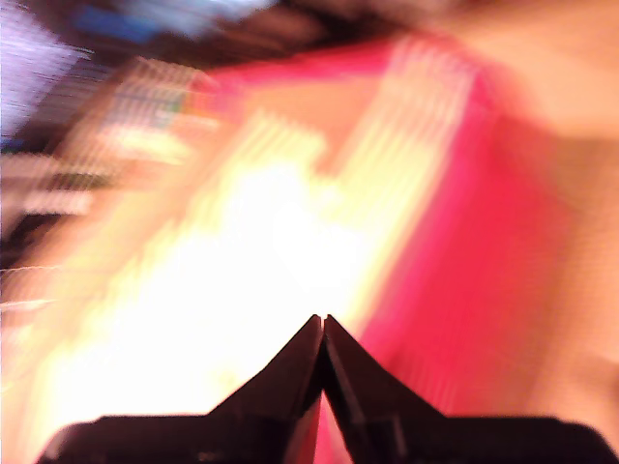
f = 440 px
What's the camera depth reading for the point at (x=540, y=246)? In centimetres, please. Answer: approx. 25.4 cm
Compute the norm of the vector from the point at (x=545, y=91) to the point at (x=455, y=309). In centimetres, please. Answer: approx. 20.0 cm
Looking at this photo, is the point at (x=455, y=309) farther from the camera than the point at (x=600, y=205)? Yes or no? Answer: no
How far from the point at (x=430, y=376) is the point at (x=540, y=246)? In centimetres, please. Answer: approx. 11.4 cm
How much farther into the scene does the point at (x=545, y=91) lie than the point at (x=430, y=376)? In centimetres, please. Answer: approx. 11.8 cm
The point at (x=518, y=45) closer than 20 cm to the lens? Yes or no? Answer: no
Work out how far the point at (x=427, y=431) is from the camera's viewpoint. In centimetres, please. Answer: approx. 5.4 cm
